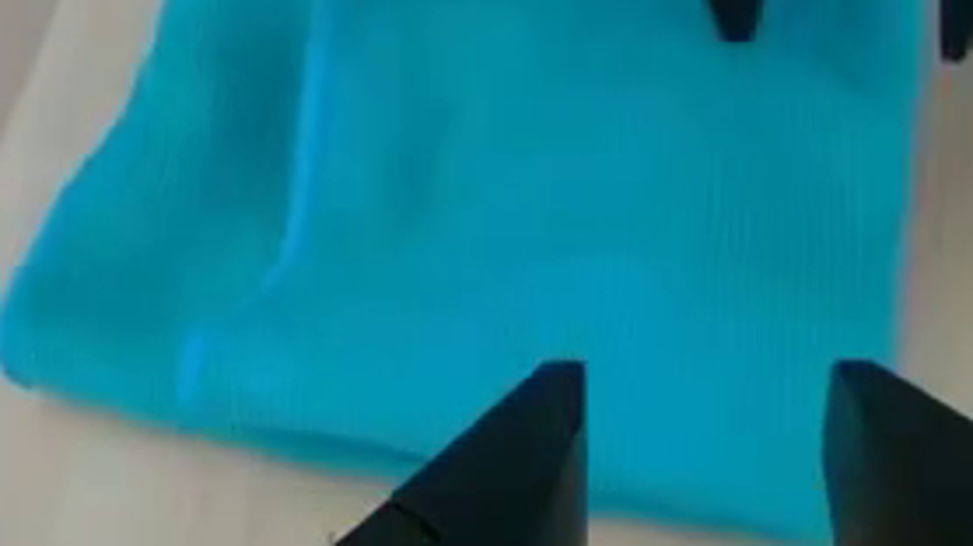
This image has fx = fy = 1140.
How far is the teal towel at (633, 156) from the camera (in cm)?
24.6
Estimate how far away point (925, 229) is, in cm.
21.7
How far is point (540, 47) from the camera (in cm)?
24.3
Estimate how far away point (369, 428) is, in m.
0.213
